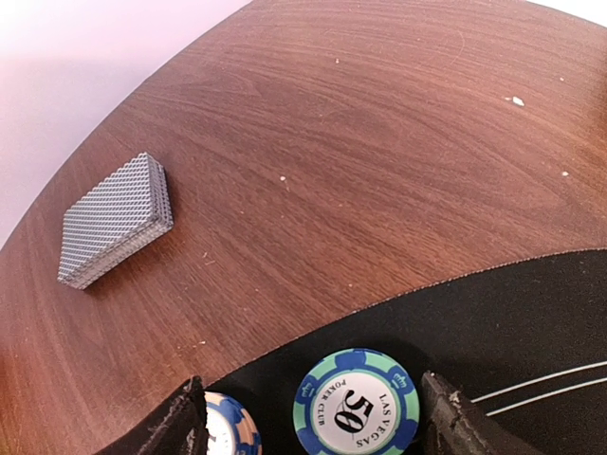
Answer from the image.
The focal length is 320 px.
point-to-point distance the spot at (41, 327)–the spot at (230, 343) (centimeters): 16.9
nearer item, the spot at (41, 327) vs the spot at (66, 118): spot at (41, 327)
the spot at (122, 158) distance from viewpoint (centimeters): 23.6
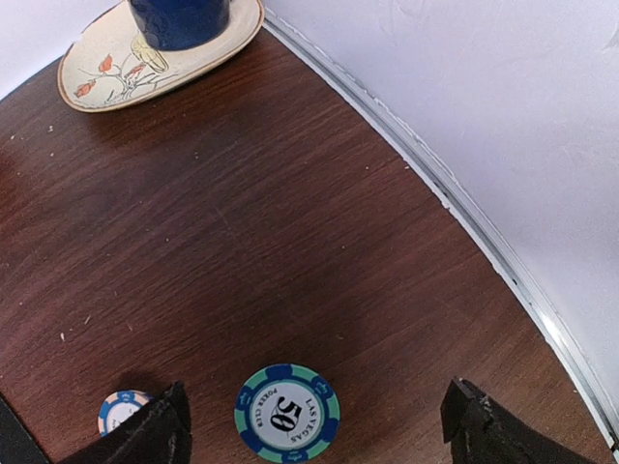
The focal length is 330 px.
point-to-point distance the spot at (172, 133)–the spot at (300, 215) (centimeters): 11.3
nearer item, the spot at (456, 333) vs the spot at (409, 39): spot at (456, 333)
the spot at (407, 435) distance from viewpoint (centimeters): 14.3
